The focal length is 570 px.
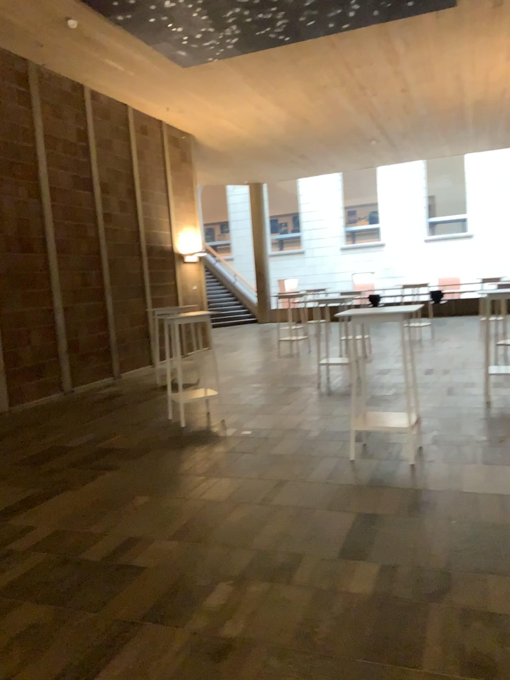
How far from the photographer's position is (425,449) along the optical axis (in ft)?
15.0

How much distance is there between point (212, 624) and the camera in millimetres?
2465

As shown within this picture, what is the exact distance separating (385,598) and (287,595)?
1.46 ft

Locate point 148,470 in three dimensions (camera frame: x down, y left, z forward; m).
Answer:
(1.06, 0.86, 4.57)

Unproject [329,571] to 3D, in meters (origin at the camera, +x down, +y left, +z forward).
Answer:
(1.15, -0.36, 2.82)

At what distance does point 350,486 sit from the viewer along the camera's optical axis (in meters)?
3.94

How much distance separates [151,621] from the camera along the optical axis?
8.25 ft

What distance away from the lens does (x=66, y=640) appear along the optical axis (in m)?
2.43

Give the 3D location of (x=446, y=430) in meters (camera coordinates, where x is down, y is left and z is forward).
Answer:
(0.80, -1.66, 4.95)

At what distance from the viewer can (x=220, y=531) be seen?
3.35 meters

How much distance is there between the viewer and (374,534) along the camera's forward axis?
318cm

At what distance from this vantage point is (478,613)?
2398mm

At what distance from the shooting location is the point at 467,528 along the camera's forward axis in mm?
3186

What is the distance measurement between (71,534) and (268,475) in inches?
57.3
